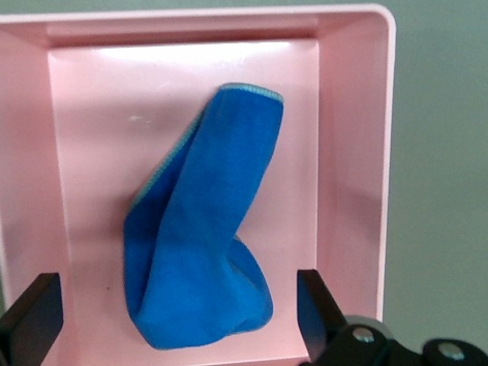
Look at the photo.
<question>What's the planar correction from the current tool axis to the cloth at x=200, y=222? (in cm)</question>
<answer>Move the gripper 0.7cm right and 2.2cm down.</answer>
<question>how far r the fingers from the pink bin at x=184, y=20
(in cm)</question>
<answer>14.4cm.</answer>
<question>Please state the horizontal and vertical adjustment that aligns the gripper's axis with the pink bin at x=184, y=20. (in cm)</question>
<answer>The gripper should go 0.2cm left and 11.6cm up.</answer>
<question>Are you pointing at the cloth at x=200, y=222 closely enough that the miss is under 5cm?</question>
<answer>yep</answer>
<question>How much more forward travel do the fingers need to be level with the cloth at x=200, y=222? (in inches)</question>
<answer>5.0in or so.</answer>
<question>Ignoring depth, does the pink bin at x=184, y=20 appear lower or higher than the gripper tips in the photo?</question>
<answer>The pink bin at x=184, y=20 is higher in the photo.</answer>
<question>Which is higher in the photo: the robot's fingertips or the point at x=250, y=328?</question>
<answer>The robot's fingertips are higher in the photo.</answer>
